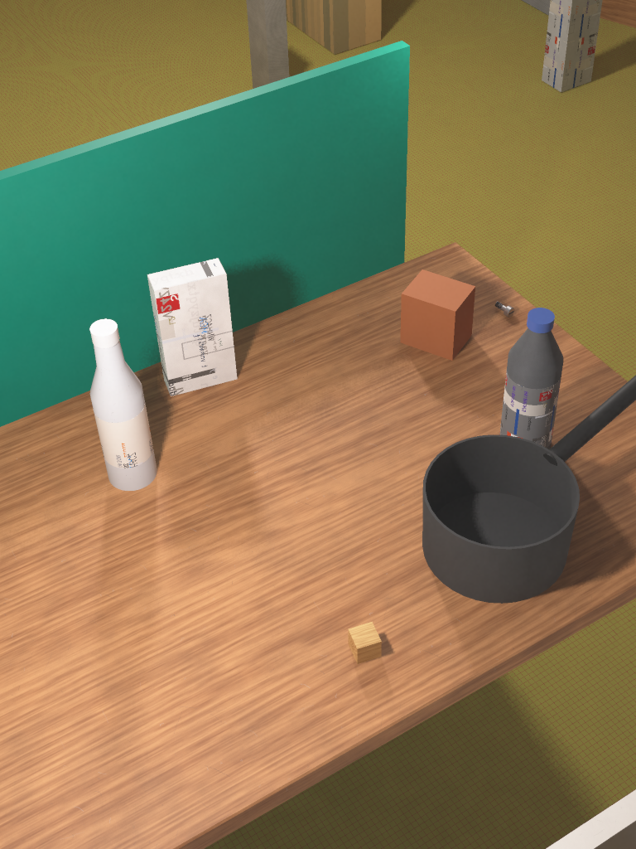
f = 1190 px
Ranking point (156,555) and point (263,759) by depth, the farther comes out as point (156,555).
Ranking the block @ (437,314) and the bottle @ (120,413) by depth, the farther comes out as the block.
Ranking the pot @ (506,509) and point (451,134) by depth, the farther comes out as point (451,134).
Ranking point (440,291) and point (422,553) by depth, the farther comes out as point (440,291).
The depth of point (535,487) is 4.5 feet.
The scene depth at point (450,519) is 4.6 feet.
The segment joining the bottle @ (120,413) and point (156,555) has a length of 0.6 feet.
